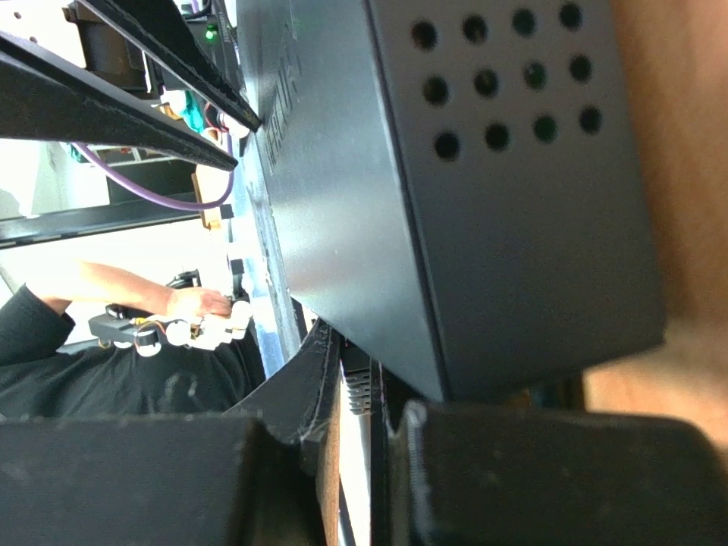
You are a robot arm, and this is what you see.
1. is the point at <340, 305> more distant from the lens than the point at <489, 129>
Yes or no?
yes
2. For this image, determine the depth of the point at <295, 167>. Report lengths in centimeters.
11.1 centimeters
3. depth from camera for the small pale plug at <357, 384>
Report lengths in centimeters.
10.6 centimeters
4. Which object has the greater depth, the point at <89, 218> or the point at <40, 388>?
the point at <89, 218>
5. Distance of the point at <295, 167> relative to the small pale plug at <357, 384>, in centimeters?
5.0 centimeters
